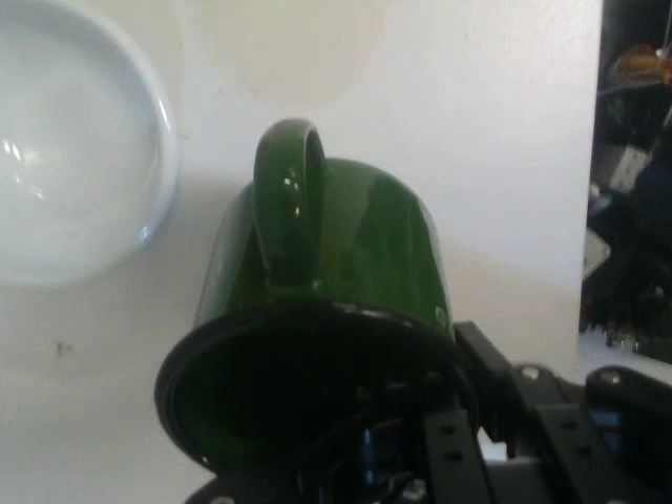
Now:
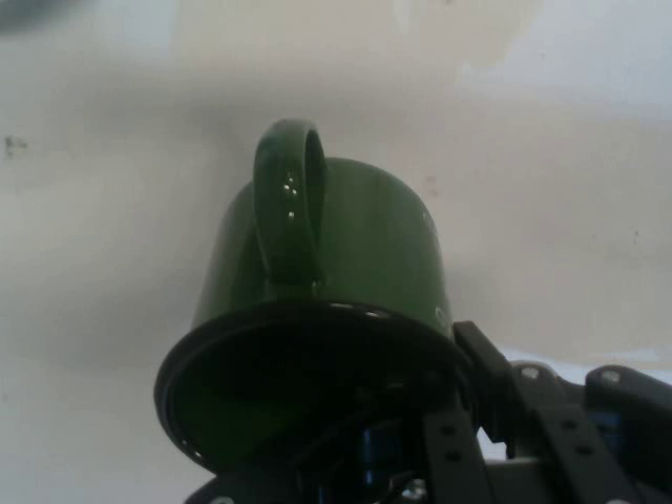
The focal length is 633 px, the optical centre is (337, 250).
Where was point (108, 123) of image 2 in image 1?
[135, 327]
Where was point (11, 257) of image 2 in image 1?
[54, 421]
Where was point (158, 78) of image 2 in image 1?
[172, 298]
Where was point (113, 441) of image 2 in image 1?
out of view
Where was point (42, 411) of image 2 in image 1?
out of view
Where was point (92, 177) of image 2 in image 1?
[121, 364]
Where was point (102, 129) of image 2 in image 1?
[131, 332]
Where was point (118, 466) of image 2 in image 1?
out of view
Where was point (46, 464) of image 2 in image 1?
out of view
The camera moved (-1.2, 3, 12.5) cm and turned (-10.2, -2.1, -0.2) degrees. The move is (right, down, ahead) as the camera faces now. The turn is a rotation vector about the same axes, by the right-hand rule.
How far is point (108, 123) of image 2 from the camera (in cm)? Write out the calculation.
In image 1: (135, 327)
Lens distortion: small
Corrected for the turn = (135, 327) rotated by (10.2, 2.1, 0.2) degrees = (161, 213)
Shift in y = 213 − 123 = 90 px
Pixels from centre = 213 − 250 = -37 px
Depth = (focal length × move down − pixels from centre × move ahead) ÷ shift = (633 × 3 − (-37) × 12.5) ÷ 90 = (1899 − (-462.5)) ÷ 90 = 2361.5 ÷ 90 = 26.2 cm
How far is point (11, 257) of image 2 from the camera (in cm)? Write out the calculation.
In image 1: (54, 421)
Lens distortion: small
Corrected for the turn = (54, 421) rotated by (10.2, 2.1, 0.2) degrees = (89, 302)
Shift in x = 89 − 11 = 78 px
Pixels from centre = 89 − 337 = -248 px
Depth = (focal length × move right − pixels from centre × move ahead) ÷ shift = (633 × (-1.2) − (-248) × 12.5) ÷ 78 = (-759.6 − (-3100)) ÷ 78 = 2340.4 ÷ 78 = 30.0 cm
